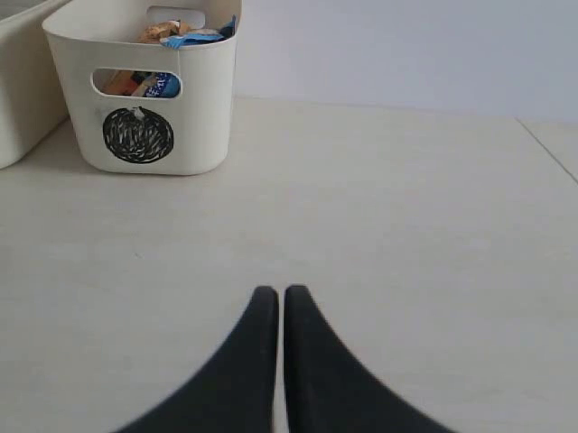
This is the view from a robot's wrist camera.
Can you tell how far the circle bin near 183,140 is from the camera? In inches, please. Number only.
17.5
How far apart sideways are the gripper tips and the circle bin near 183,140, and in what direction? In inches, please. Number only. Count right as positive.
-3.9
